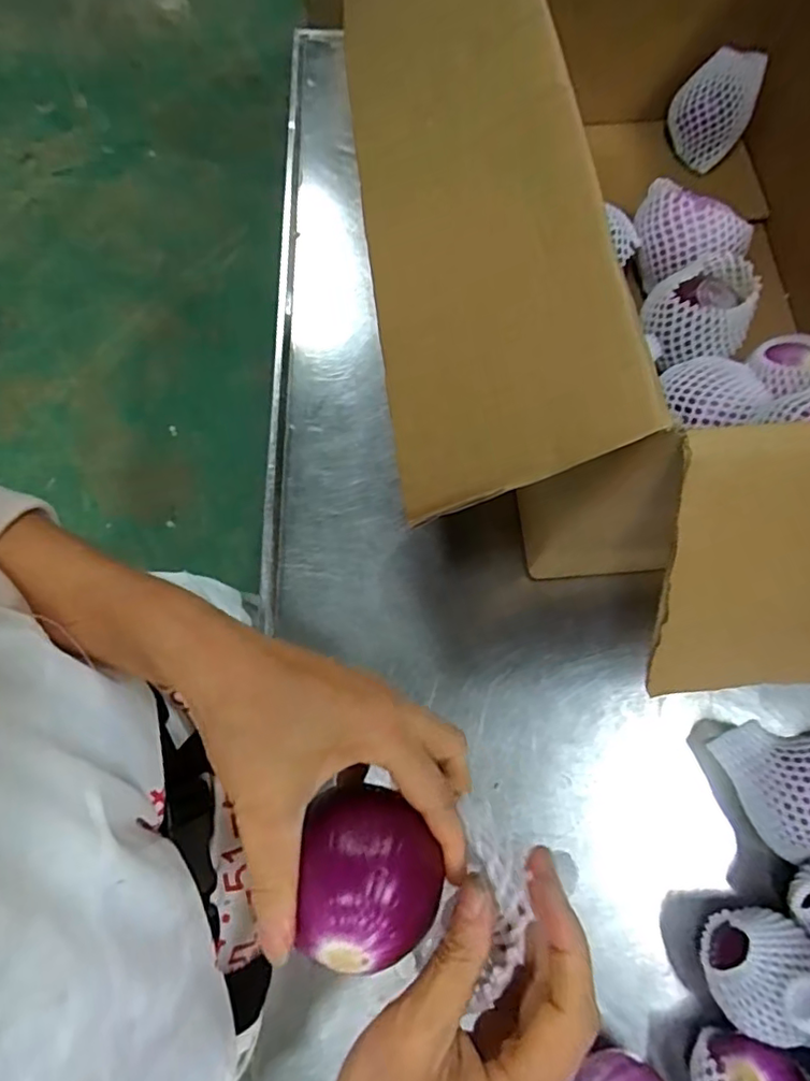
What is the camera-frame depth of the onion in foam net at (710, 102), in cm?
63.3
